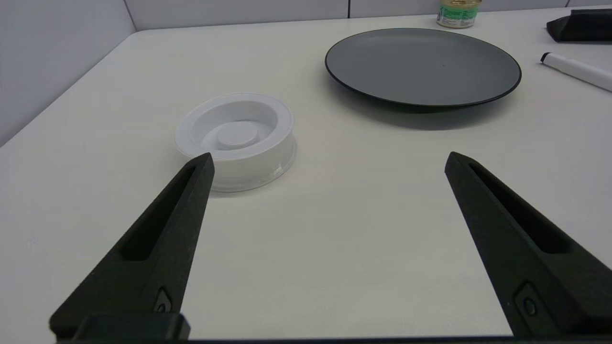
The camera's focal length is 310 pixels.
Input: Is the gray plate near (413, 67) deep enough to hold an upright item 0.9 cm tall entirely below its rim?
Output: Yep
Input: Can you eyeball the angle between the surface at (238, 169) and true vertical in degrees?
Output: 1
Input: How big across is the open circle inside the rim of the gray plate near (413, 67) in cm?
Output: 20.2
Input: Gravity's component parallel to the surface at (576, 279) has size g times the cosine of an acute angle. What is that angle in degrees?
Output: 79
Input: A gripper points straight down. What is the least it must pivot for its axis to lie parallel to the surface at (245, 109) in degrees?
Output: 28
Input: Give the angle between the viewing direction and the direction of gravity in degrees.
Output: 48
